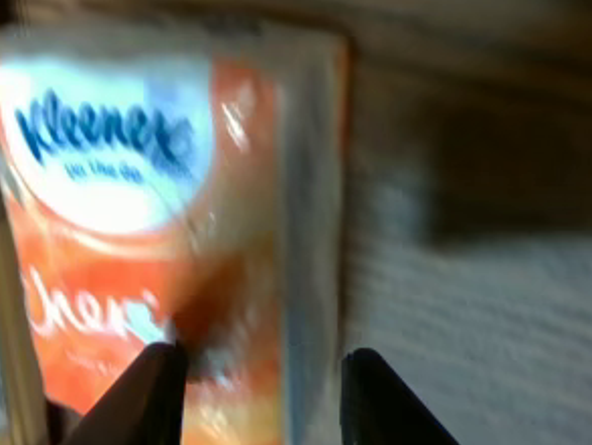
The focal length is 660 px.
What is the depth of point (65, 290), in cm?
10.5
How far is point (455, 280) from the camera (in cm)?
10.8
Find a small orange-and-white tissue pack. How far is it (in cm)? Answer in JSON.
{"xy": [162, 122], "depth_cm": 8.7}
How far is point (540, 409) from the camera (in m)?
0.112
